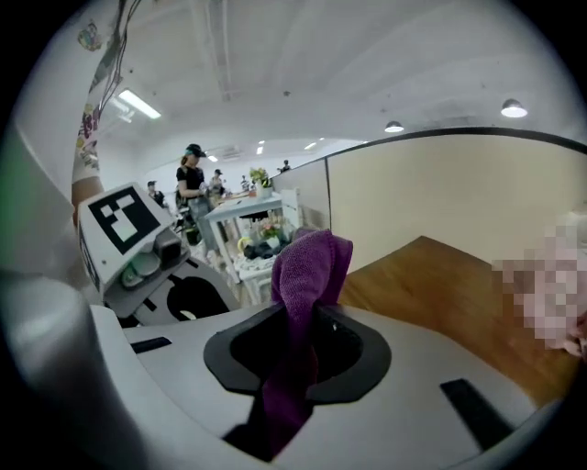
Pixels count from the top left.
Q1. I want the depth gap: how far behind point column 285, row 276 is point column 245, row 209? (Unit: mm) Just the number.
A1. 1002

Q2. I want the depth gap: how far behind point column 370, row 222 is point column 265, row 203? (Unit: mm) Just the number.
A2. 638

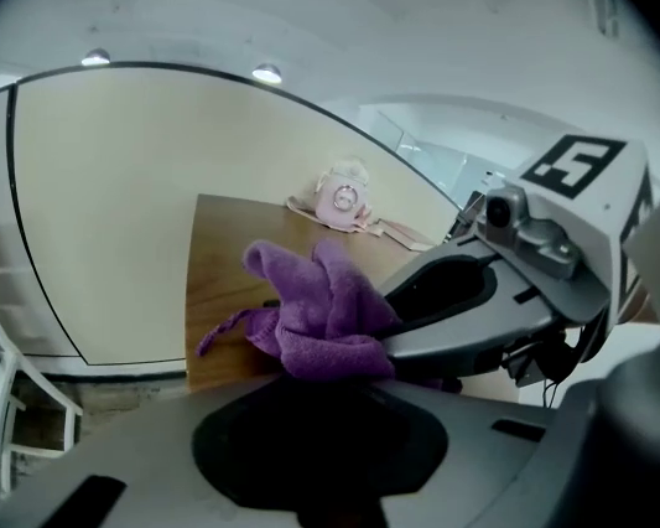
Q3. I want the depth gap: how far behind point column 183, row 149 is point column 251, row 132? (Unit: mm) Just the number.
A3. 59

Q4. I want the depth gap: how far behind point column 260, row 162 is point column 364, row 232? (Unit: mm) Just the number.
A4. 156

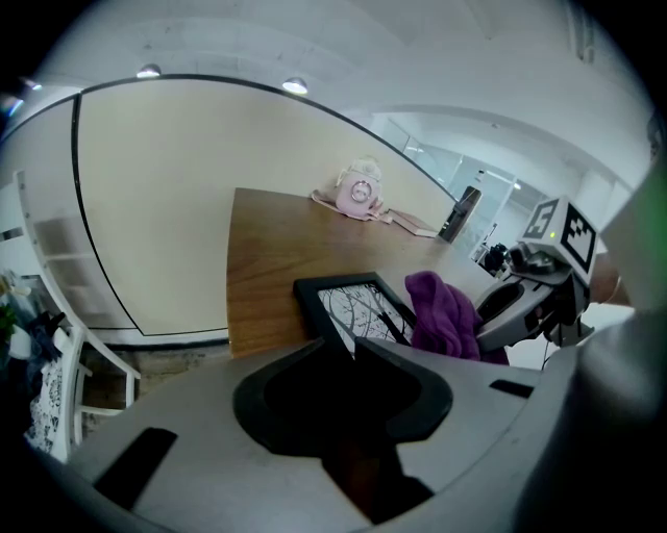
Q5. I want the depth gap: how far behind point column 237, row 278 is point column 396, row 276? (Unit: mm) Just the number.
A5. 108

Q6. I want the depth gap: how far behind point column 436, row 337 is point column 352, row 264? (Unit: mm) Just the number.
A6. 113

